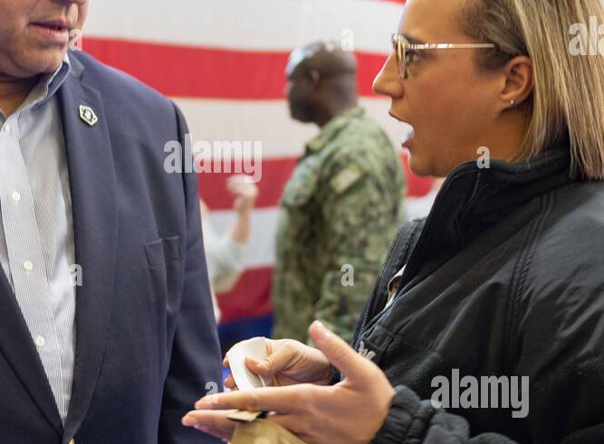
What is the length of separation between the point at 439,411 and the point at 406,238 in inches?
18.7

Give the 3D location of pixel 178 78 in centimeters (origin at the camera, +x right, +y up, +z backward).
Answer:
(-56, 65, -483)

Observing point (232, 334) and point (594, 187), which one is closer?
point (594, 187)

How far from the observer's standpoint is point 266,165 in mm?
5308

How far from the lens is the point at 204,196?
4892mm

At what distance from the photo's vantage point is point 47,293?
5.12 ft

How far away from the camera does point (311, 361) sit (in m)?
1.48

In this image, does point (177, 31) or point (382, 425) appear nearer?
point (382, 425)

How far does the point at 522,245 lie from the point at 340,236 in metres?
2.38

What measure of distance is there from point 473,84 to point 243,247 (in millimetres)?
3380

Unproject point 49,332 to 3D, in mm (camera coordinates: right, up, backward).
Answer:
(-369, -162, -1547)

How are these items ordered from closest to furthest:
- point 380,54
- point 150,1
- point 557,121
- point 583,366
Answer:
point 583,366, point 557,121, point 150,1, point 380,54

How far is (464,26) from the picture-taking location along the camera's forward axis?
1.50 metres

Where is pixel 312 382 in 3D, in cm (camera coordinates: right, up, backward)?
(1, -23, -153)

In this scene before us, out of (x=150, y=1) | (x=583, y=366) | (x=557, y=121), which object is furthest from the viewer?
(x=150, y=1)

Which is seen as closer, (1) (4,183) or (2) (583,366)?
(2) (583,366)

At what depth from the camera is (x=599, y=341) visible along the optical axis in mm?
1226

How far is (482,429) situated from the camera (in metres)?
1.29

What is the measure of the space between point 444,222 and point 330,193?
2.38m

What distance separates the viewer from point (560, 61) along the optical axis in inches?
56.9

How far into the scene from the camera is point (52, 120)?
1.70 metres

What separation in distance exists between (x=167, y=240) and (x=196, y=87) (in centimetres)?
328

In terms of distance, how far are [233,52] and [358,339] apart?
3.68 meters
